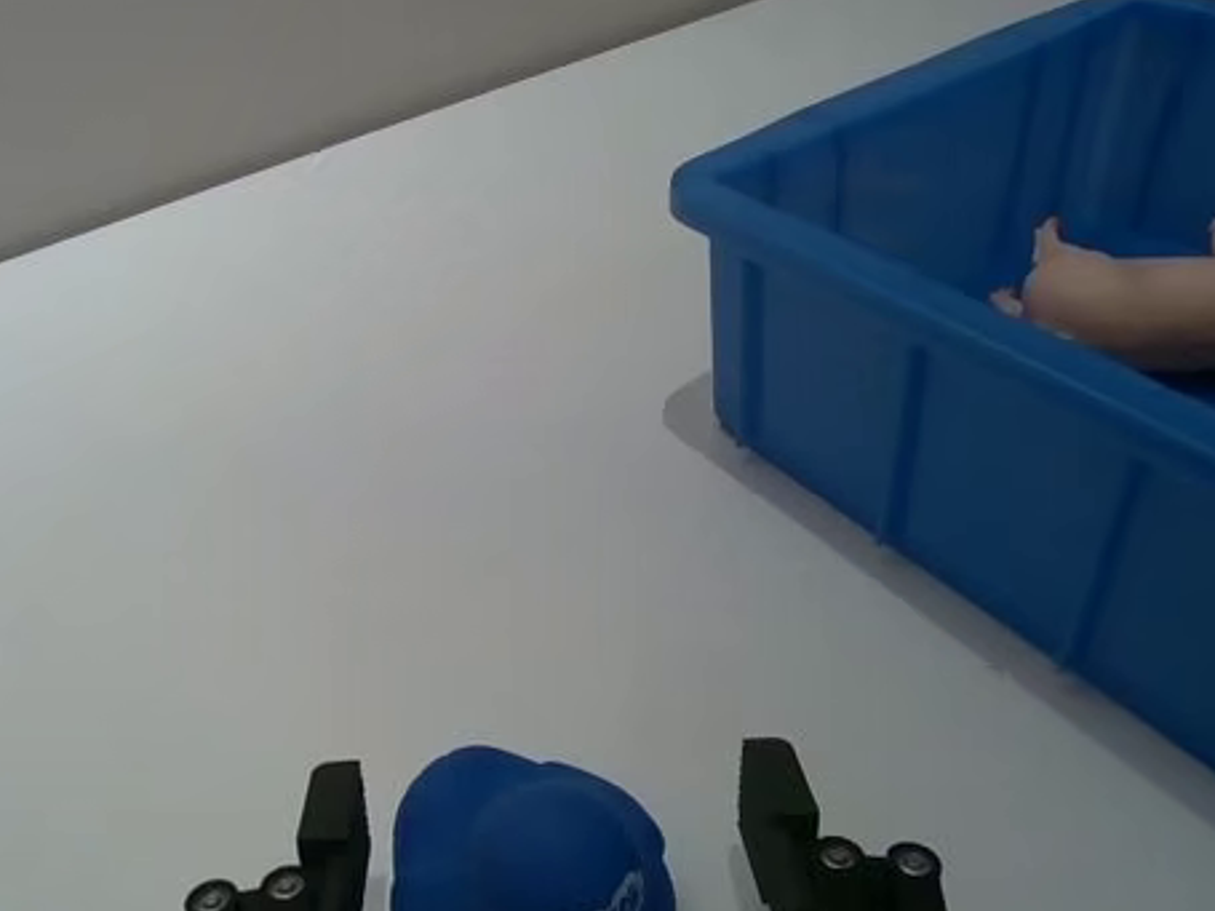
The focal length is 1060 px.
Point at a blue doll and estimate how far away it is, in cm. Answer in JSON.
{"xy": [530, 872], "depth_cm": 15.0}
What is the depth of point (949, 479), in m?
0.216
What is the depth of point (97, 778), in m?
0.220
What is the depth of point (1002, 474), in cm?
20.2
